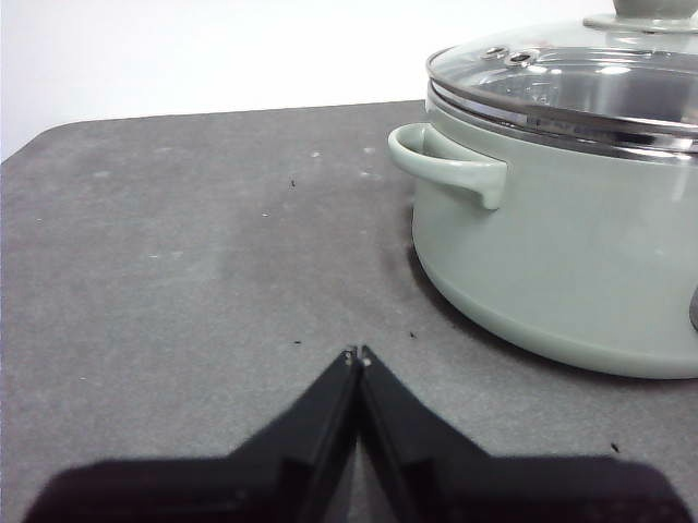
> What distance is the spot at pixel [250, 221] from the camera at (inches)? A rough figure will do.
17 in
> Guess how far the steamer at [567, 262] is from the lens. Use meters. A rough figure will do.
0.23 m
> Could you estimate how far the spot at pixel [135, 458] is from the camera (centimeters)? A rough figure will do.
24 cm
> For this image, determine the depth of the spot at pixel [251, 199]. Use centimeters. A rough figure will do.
47 cm
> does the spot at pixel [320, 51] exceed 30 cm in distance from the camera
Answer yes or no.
yes
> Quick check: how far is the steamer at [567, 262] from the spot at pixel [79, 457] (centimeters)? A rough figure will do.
25 cm
